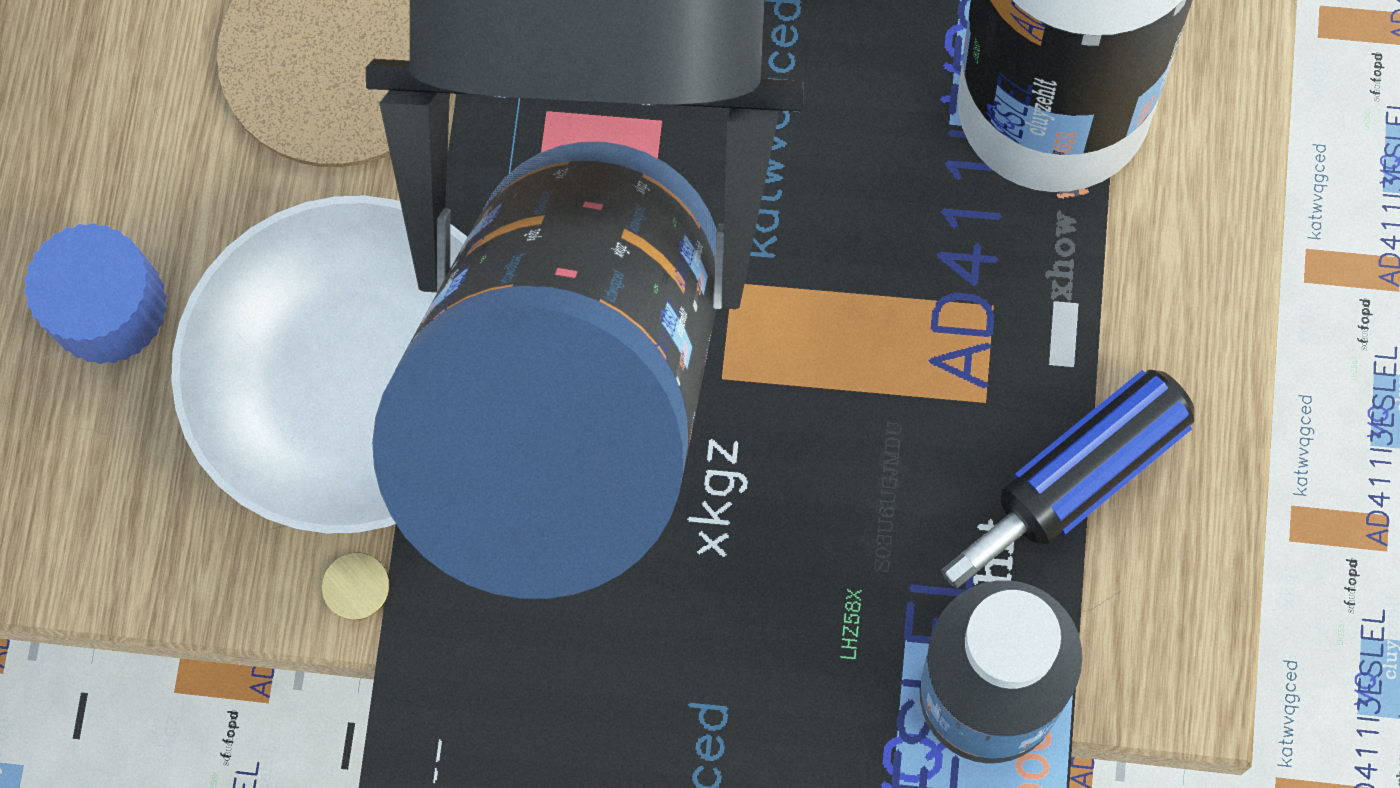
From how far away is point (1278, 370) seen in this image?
1861 millimetres

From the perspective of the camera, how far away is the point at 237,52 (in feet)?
3.305

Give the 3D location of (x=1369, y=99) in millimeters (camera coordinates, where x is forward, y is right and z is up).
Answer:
(1914, 507, 223)

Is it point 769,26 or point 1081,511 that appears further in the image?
point 769,26

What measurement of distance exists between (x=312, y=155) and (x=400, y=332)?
0.082 meters

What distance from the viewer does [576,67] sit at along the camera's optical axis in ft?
1.919

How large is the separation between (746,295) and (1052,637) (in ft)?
0.725

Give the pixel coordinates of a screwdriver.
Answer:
[1084, 467]

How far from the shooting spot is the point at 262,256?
0.964 m

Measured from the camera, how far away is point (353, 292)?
38.45 inches

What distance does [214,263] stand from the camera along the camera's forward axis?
0.954 m

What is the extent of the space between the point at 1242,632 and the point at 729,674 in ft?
0.622

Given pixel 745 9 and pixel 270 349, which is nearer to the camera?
pixel 745 9

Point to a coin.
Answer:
(355, 586)

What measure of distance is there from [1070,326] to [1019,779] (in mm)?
174

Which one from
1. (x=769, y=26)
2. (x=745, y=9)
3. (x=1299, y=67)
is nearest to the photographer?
(x=745, y=9)

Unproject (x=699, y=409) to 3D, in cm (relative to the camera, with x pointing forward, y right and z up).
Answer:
(96.2, 0.0, -0.6)

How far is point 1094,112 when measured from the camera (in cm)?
90.1

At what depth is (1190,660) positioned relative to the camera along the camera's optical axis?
930 millimetres
